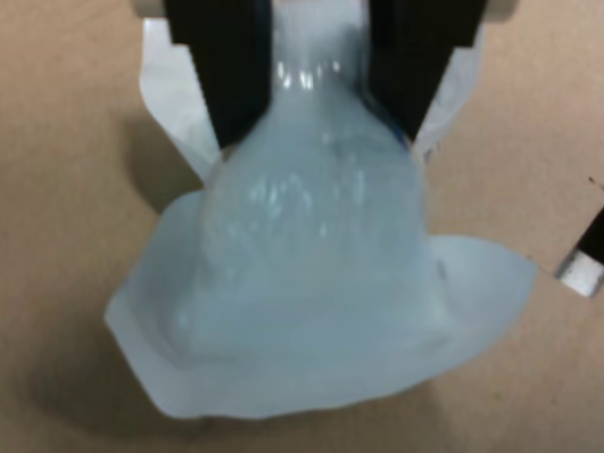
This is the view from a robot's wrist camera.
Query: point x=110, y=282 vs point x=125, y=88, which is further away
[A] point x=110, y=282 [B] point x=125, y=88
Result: B
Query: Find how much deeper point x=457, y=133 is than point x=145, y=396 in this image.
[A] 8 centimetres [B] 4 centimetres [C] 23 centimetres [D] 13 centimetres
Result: B
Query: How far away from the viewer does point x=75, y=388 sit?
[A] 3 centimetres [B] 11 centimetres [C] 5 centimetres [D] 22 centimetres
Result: B
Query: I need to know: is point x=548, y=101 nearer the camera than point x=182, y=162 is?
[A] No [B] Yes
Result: A
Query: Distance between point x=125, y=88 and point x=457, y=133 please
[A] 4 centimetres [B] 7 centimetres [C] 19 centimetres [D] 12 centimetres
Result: B
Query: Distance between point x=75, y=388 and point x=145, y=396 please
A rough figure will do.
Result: 1 centimetre.
